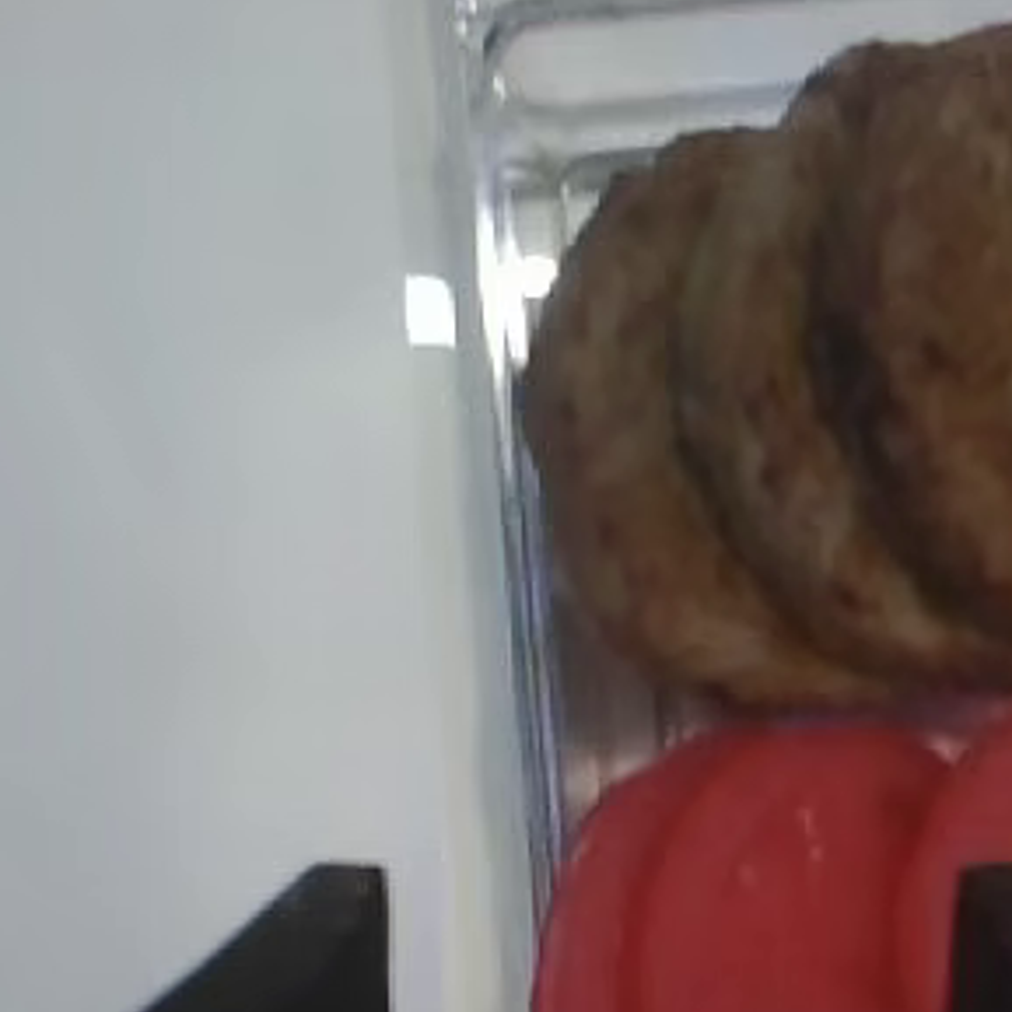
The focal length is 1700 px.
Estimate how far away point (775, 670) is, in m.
0.230
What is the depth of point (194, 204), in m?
0.277
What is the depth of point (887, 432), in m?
0.212
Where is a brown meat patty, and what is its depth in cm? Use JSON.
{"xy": [653, 572], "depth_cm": 22.3}
